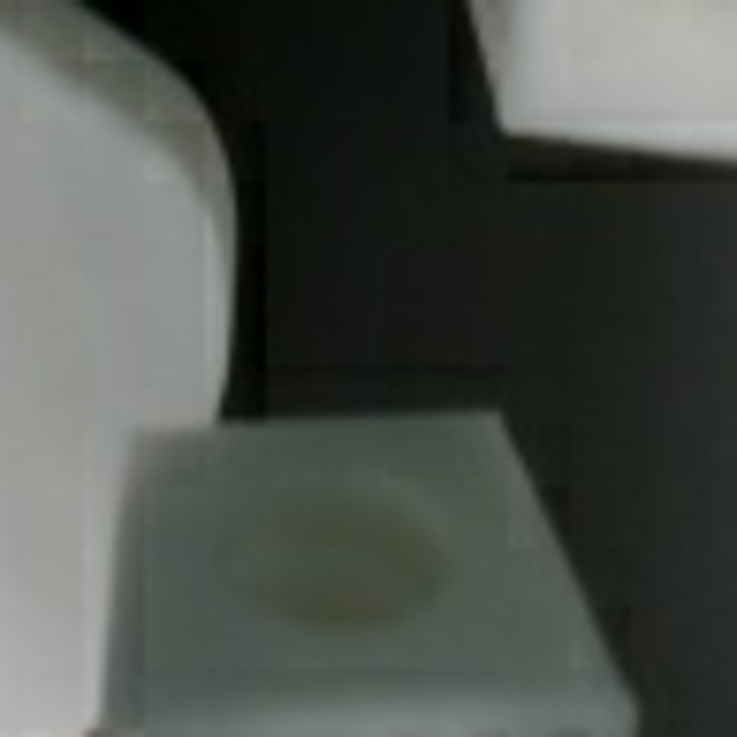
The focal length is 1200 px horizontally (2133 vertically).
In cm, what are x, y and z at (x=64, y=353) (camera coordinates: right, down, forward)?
(-2.7, -0.1, 10.5)

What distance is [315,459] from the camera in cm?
8.1

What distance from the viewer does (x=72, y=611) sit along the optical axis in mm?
111

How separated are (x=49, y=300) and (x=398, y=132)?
3.8cm

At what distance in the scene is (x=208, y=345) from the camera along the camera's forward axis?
0.11m

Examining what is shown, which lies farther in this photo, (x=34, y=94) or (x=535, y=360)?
(x=535, y=360)

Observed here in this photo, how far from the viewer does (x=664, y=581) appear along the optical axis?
0.14 m

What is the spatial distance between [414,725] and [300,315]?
0.07m

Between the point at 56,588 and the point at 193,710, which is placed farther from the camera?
the point at 56,588

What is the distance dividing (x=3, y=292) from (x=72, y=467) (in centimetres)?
1.1

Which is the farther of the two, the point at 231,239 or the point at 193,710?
the point at 231,239

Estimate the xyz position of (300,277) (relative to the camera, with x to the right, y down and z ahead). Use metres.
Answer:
(-0.007, -0.005, 0.127)

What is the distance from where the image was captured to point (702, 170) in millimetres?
126

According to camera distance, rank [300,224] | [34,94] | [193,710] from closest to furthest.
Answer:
[193,710] → [34,94] → [300,224]

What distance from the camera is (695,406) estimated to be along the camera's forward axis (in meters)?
0.13

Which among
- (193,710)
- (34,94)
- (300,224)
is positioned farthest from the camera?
(300,224)

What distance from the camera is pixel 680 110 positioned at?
0.09 meters

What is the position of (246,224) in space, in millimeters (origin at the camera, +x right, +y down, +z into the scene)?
(-13, -8, 125)

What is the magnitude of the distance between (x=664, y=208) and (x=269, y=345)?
4.2cm

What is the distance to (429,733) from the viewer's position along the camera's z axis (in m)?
0.07

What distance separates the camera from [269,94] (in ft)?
0.40
